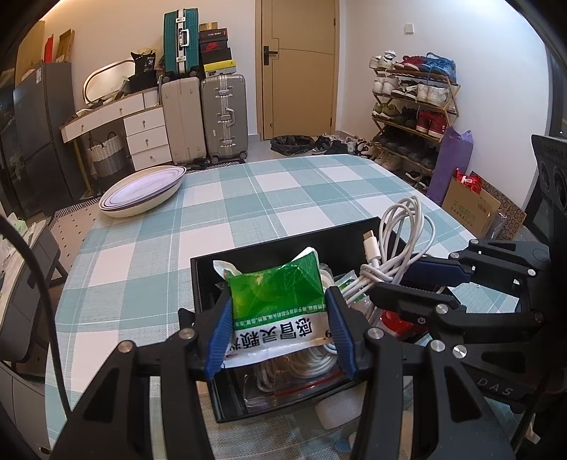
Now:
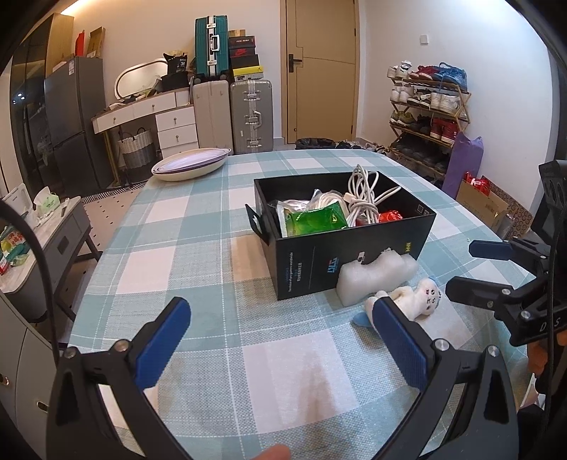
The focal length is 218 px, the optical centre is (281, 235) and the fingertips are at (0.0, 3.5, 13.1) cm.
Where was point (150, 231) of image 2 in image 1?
[93, 302]
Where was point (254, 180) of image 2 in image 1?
[191, 260]
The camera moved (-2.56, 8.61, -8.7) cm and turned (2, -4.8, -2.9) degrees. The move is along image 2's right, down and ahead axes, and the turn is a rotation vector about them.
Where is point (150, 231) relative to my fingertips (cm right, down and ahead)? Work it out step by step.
Same point in image 1: (93, 302)
Lens distortion: too large to triangulate
Depth ≈ 29.3 cm
Right of the camera ≈ -20.3 cm
Down from the camera ≈ -0.6 cm
Offset = (right, down, depth) − fingertips = (-20.3, -0.6, 29.3) − (0.0, 3.5, 13.1) = (-20.3, -4.1, 16.2) cm
Between the fingers? no
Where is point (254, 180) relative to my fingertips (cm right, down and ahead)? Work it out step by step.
Same point in image 1: (191, 260)
Lens distortion: small
Without the rotation = (191, 260) rotated by (-2, 4.8, 2.9) degrees = (210, 263)
Shift in y = 263 − 180 = 83 px
Pixels from centre = 263 − 235 = 28 px
Depth = (focal length × move down − pixels from centre × move ahead) ÷ shift = (218 × 8.61 − 28 × (-8.7)) ÷ 83 = (1876.98 − (-243.6)) ÷ 83 = 2120.58 ÷ 83 = 25.5 cm
Right of the camera ≈ -3.2 cm
Down from the camera ≈ -6.6 cm
Offset = (right, down, depth) − fingertips = (-3.2, -6.6, 25.5) − (0.0, 3.5, 13.1) = (-3.2, -10.1, 12.4) cm
Between the fingers? no
